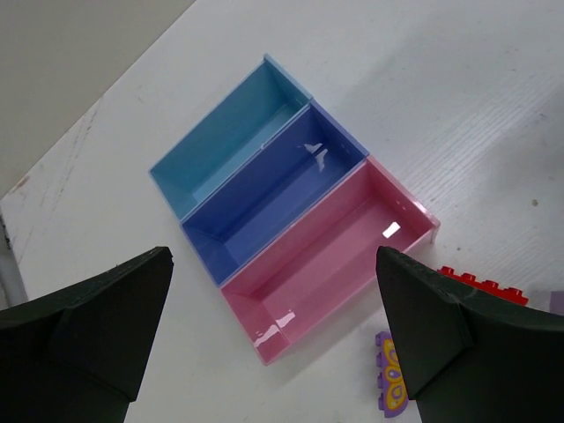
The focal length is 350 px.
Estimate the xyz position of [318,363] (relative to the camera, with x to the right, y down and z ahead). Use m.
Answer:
(0.031, 0.135, 0.314)

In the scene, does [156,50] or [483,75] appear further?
[156,50]

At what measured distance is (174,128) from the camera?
1.467ft

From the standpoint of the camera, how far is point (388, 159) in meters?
0.335

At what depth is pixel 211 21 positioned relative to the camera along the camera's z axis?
1.536ft

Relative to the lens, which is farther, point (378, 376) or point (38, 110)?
point (38, 110)

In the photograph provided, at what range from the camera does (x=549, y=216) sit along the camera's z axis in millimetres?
276

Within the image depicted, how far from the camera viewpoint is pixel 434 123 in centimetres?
32.7

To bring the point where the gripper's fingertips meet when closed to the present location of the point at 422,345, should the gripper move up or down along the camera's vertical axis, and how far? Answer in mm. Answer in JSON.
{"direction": "down", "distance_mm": 22}

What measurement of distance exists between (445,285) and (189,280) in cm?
32.9

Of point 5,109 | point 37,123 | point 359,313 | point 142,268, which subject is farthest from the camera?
point 37,123

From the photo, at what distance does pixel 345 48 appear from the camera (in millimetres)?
381

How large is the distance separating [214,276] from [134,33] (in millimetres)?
384

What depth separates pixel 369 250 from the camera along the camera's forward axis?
1.042ft

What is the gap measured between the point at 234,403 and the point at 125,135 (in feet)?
1.215

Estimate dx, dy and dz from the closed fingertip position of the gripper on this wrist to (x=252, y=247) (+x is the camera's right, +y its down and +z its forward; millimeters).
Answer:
(-28, 16, 212)

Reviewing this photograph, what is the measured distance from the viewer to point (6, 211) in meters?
0.535

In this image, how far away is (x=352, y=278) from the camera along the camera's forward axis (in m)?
0.317

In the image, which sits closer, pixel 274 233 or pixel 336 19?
pixel 274 233

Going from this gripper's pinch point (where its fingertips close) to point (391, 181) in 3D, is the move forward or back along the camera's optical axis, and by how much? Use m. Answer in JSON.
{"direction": "forward", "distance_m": 0.105}

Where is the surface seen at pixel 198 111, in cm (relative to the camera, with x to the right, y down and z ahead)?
(-10.9, -13.3, 43.8)

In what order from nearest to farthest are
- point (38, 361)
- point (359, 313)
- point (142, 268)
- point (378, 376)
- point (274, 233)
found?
point (38, 361)
point (142, 268)
point (378, 376)
point (359, 313)
point (274, 233)

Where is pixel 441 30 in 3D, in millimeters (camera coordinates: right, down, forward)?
(159, -188, 345)

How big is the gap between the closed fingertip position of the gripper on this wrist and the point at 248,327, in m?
0.151

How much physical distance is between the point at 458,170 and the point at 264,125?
0.207 meters

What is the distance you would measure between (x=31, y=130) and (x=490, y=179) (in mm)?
587

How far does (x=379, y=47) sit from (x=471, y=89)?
106 millimetres
